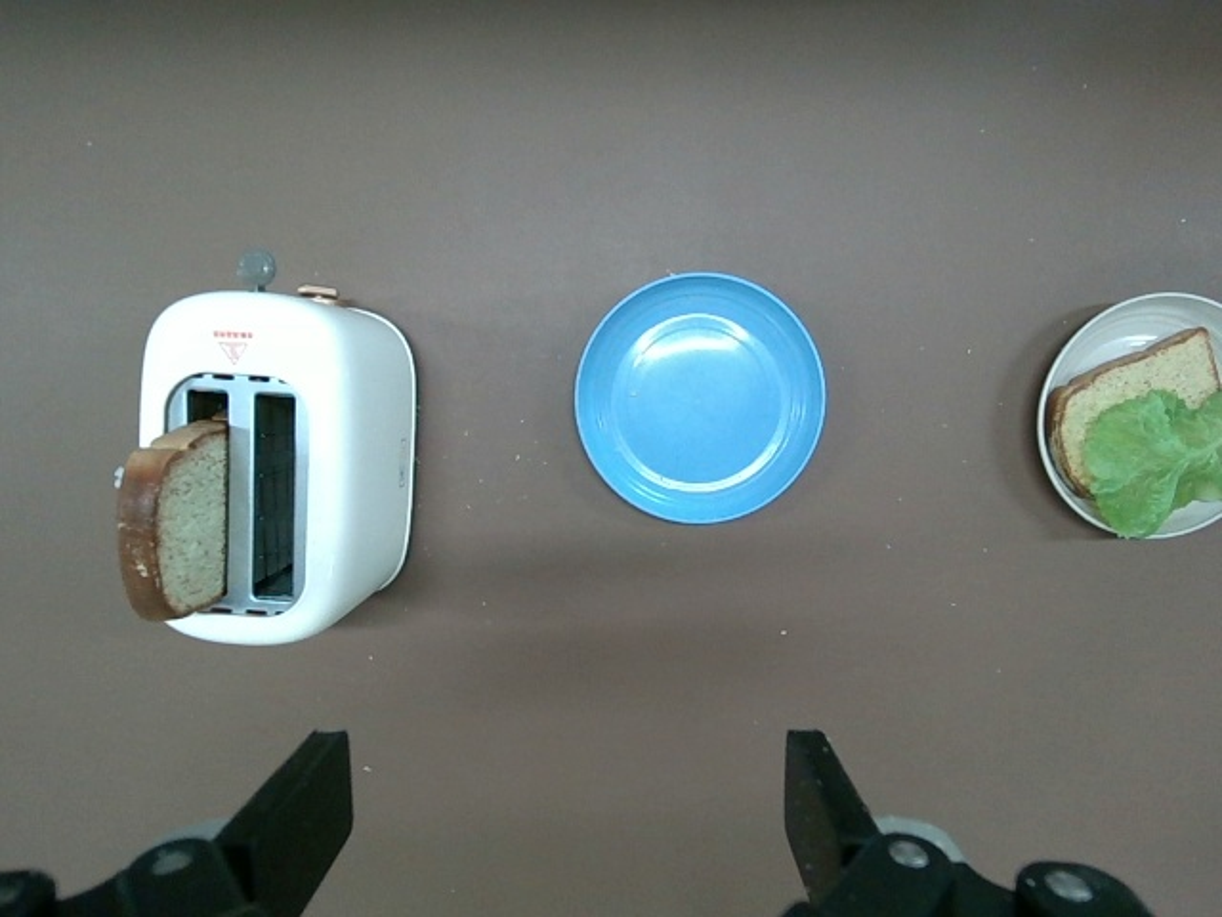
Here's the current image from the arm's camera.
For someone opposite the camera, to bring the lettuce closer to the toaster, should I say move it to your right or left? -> Right
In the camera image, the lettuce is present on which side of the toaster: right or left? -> Right
